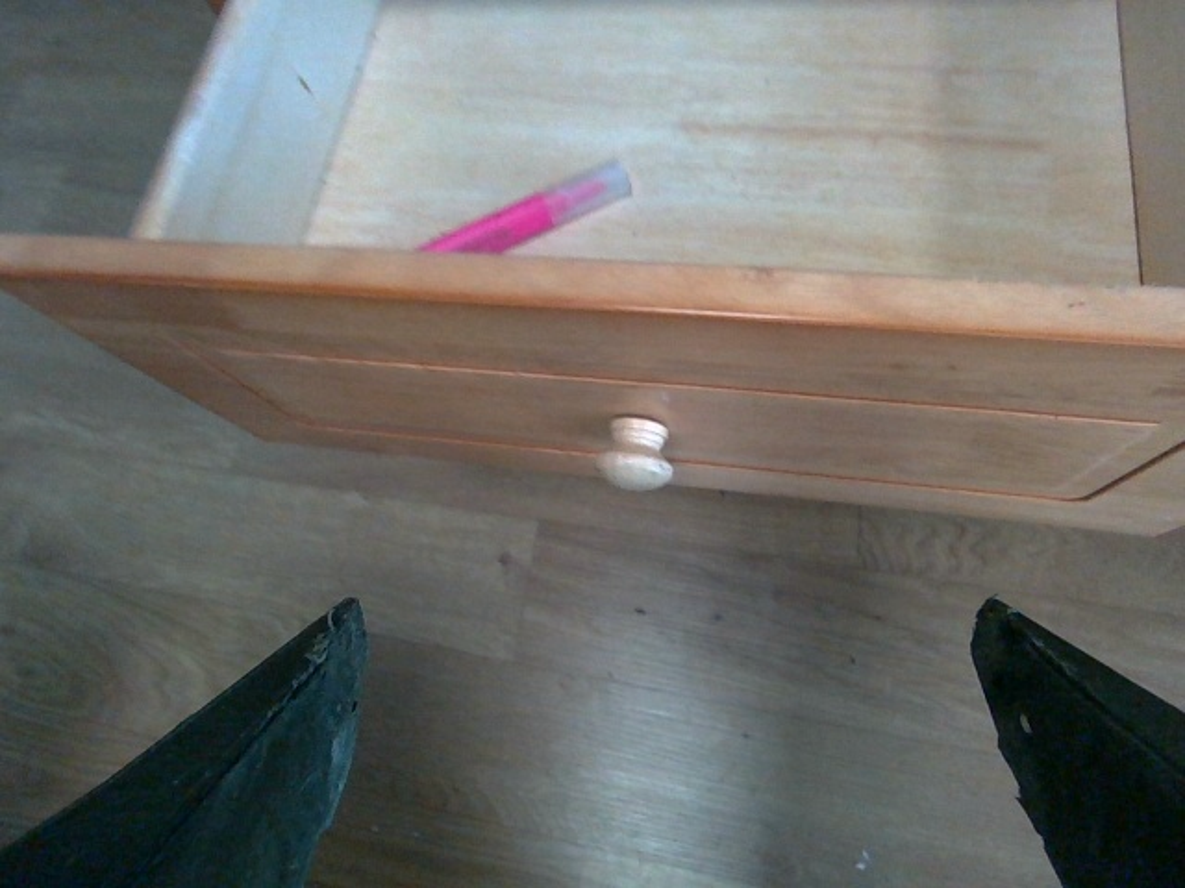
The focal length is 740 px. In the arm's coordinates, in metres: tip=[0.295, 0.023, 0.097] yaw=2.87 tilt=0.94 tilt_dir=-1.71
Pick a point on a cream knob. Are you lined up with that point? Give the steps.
Cream knob: at (639, 454)
Going straight down, the gripper lands at: (718, 735)
Offset right in the image: about -0.013 m
Offset up in the image: about 0.070 m
Image right, in the arm's axes = (cos(yaw), sin(yaw)) = (cos(2.87), sin(2.87)) = (-0.963, 0.268)
Image up, in the arm's axes = (-sin(yaw), cos(yaw)) = (-0.268, -0.963)
Move = offset right * image right + offset up * image up = -0.013 * (-0.963, 0.268) + 0.070 * (-0.268, -0.963) = (-0.006, -0.071) m
Target = tip + move = (0.295, 0.023) + (-0.006, -0.071) = (0.289, -0.048) m
Length of the move = sqrt((-0.006)^2 + (-0.071)^2) = 0.071 m
Lined up (within 0.02 m)? 0.071 >= 0.02, so no
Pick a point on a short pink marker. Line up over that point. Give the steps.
Short pink marker: at (528, 211)
Going straight down, the gripper lands at: (718, 735)
Offset right in the image: about -0.060 m
Offset up in the image: about 0.188 m
Image right, in the arm's axes = (cos(yaw), sin(yaw)) = (cos(2.87), sin(2.87)) = (-0.963, 0.268)
Image up, in the arm's axes = (-sin(yaw), cos(yaw)) = (-0.268, -0.963)
Move = offset right * image right + offset up * image up = -0.060 * (-0.963, 0.268) + 0.188 * (-0.268, -0.963) = (0.007, -0.197) m
Target = tip + move = (0.295, 0.023) + (0.007, -0.197) = (0.302, -0.174) m
Length of the move = sqrt(0.007^2 + (-0.197)^2) = 0.197 m
Lined up before the move (within 0.02 m)? 0.197 >= 0.02, so no
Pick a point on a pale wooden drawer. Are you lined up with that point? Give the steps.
Pale wooden drawer: at (741, 130)
Going straight down, the gripper lands at: (718, 735)
Offset right in the image: about 0.029 m
Offset up in the image: about 0.229 m
Image right, in the arm's axes = (cos(yaw), sin(yaw)) = (cos(2.87), sin(2.87)) = (-0.963, 0.268)
Image up, in the arm's axes = (-sin(yaw), cos(yaw)) = (-0.268, -0.963)
Move = offset right * image right + offset up * image up = 0.029 * (-0.963, 0.268) + 0.229 * (-0.268, -0.963) = (-0.089, -0.213) m
Target = tip + move = (0.295, 0.023) + (-0.089, -0.213) = (0.206, -0.190) m
Length of the move = sqrt((-0.089)^2 + (-0.213)^2) = 0.231 m
Lined up (within 0.02 m)? 0.231 >= 0.02, so no
